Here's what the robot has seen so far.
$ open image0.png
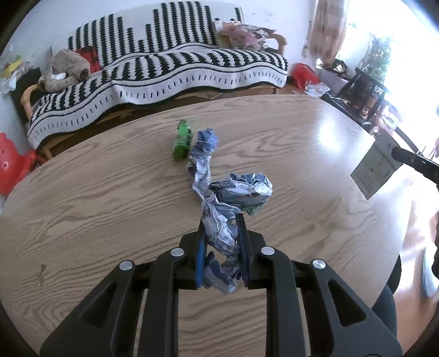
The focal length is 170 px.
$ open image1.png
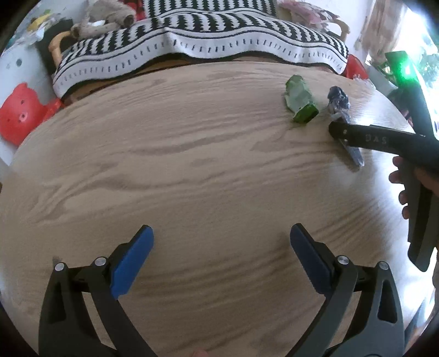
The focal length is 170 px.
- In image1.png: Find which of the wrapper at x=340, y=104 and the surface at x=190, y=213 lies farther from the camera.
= wrapper at x=340, y=104
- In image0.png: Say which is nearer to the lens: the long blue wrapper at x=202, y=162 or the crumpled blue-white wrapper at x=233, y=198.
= crumpled blue-white wrapper
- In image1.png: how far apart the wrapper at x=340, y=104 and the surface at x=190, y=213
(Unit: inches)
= 8.9
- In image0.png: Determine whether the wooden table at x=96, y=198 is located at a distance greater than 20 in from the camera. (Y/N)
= N
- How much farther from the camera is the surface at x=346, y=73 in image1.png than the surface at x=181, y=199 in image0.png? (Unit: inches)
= 47.3
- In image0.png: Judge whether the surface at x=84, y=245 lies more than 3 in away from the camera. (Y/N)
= Y
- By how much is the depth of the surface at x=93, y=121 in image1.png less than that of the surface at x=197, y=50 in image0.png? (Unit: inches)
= 24.4
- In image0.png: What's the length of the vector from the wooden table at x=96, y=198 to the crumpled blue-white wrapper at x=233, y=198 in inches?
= 8.9
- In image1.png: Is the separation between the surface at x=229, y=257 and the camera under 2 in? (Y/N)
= N
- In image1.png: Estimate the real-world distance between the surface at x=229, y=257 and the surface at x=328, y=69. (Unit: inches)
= 43.9
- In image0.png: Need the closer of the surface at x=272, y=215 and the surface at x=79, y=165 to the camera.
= surface at x=272, y=215
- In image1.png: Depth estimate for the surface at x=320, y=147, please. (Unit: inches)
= 6.5
